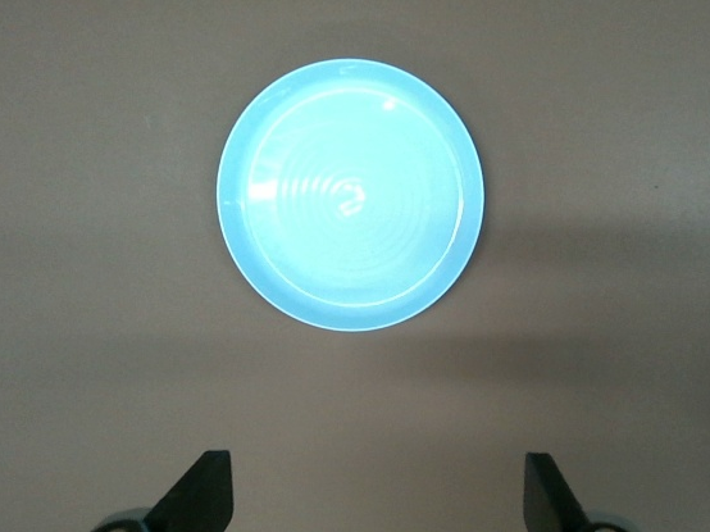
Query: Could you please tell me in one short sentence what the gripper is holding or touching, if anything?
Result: The gripper doesn't appear to be holding or touching anything.
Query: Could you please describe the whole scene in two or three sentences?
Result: A round, light blue plate with nothing on it lies on a plain greyish-brown surface, with light reflecting off its shiny centre. Two dark gripper fingers reach into view at the bottom left and bottom right. Soft, faint shadows fall across the surface.
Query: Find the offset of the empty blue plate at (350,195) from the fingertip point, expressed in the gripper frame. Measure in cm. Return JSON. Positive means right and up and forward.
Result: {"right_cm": -3.2, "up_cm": 11.4, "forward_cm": 20.3}
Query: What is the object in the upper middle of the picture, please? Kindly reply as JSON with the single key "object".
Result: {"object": "light blue plate"}
